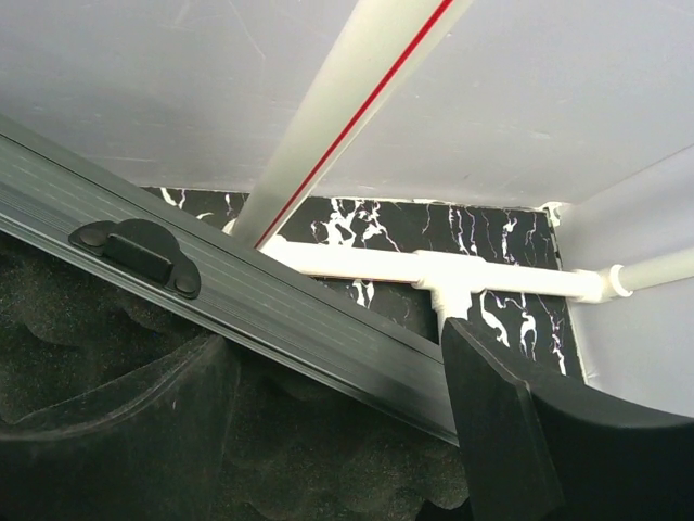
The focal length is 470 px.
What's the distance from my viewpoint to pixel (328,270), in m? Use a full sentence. The camera is separated from pixel (328,270) by 0.369m.
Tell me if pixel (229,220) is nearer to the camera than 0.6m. yes
